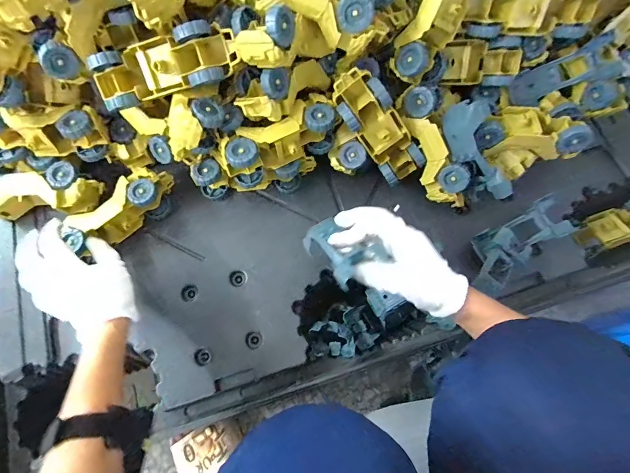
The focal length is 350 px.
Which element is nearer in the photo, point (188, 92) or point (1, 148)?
point (188, 92)

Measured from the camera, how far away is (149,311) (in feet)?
1.585

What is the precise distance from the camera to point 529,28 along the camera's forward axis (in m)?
0.451

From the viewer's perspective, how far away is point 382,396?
57.5cm

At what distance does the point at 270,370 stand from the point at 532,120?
1.571 ft

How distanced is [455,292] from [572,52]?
0.386 m

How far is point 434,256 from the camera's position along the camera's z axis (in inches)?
14.87

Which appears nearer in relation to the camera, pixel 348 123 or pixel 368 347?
pixel 348 123

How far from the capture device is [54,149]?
1.547 feet

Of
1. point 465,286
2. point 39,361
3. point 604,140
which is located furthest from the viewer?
point 604,140

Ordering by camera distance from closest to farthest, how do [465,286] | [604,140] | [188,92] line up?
1. [465,286]
2. [188,92]
3. [604,140]

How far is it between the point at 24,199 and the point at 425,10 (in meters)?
0.600

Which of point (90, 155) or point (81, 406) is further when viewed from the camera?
point (90, 155)

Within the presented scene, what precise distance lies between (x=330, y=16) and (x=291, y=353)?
1.349 ft

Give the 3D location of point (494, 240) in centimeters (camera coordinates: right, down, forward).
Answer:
(24.2, 0.6, 49.3)

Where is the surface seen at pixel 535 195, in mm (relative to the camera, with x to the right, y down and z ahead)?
(314, -59, 522)

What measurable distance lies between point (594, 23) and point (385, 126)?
1.001ft

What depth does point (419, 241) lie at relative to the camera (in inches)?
14.93

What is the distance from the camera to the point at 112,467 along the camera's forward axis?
297mm

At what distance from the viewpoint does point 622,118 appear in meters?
0.535

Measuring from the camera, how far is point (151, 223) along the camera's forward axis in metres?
0.519

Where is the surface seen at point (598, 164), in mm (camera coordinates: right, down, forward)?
(418, -107, 542)

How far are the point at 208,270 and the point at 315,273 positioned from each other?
154 mm
